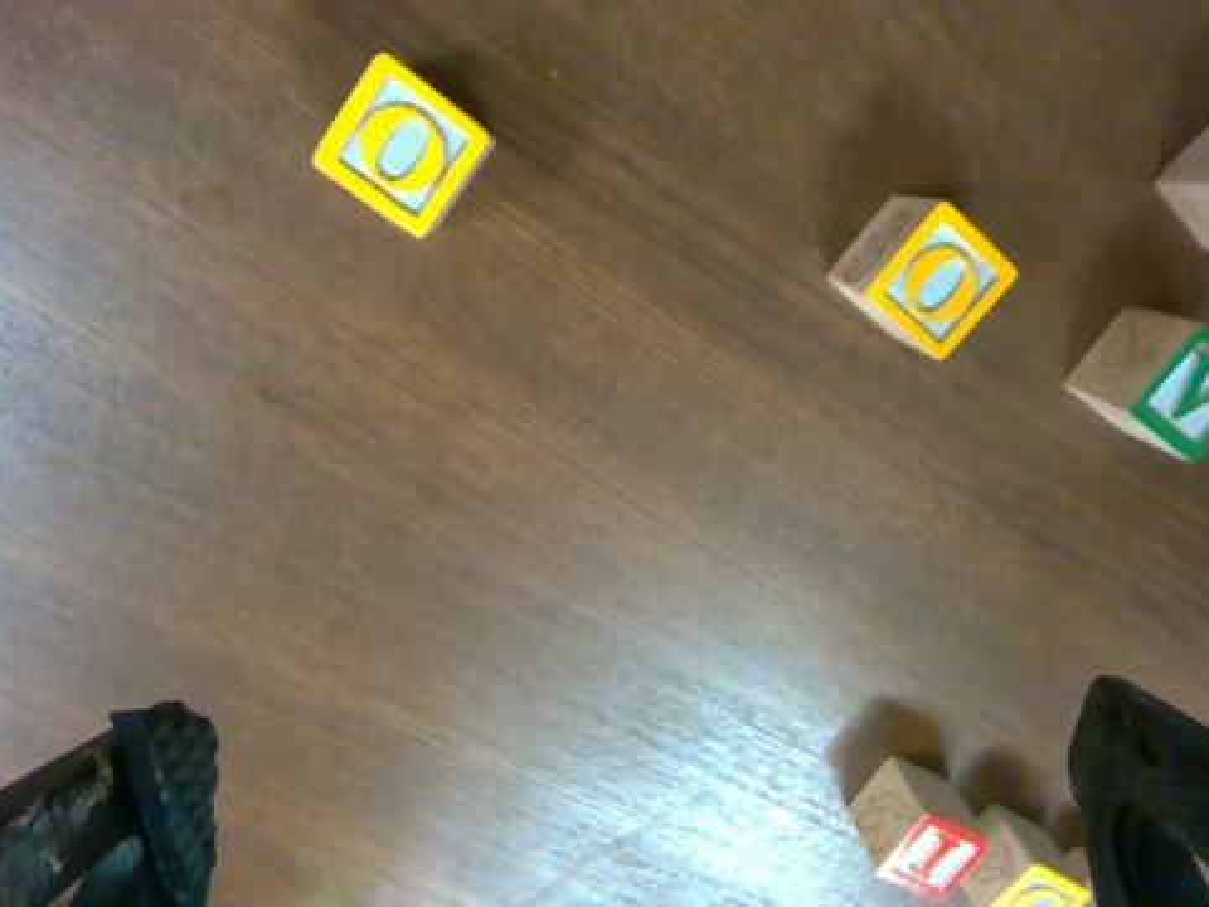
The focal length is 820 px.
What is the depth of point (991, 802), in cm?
31.2
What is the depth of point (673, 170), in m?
0.227
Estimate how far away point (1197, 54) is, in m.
0.229
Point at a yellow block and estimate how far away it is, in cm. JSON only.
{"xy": [945, 280], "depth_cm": 21.3}
